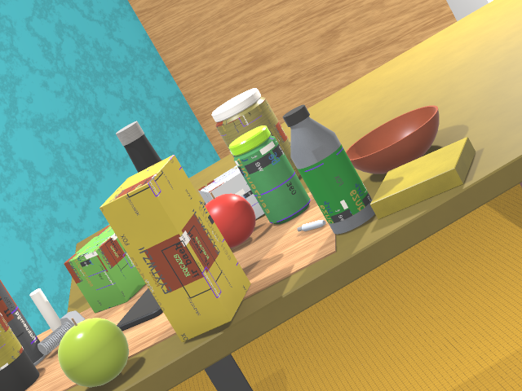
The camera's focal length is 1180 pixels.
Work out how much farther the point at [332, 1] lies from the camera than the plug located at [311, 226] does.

11.3 ft

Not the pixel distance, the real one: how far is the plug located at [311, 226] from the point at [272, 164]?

0.4 ft

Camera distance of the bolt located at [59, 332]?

5.3 ft

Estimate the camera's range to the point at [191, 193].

4.5 ft

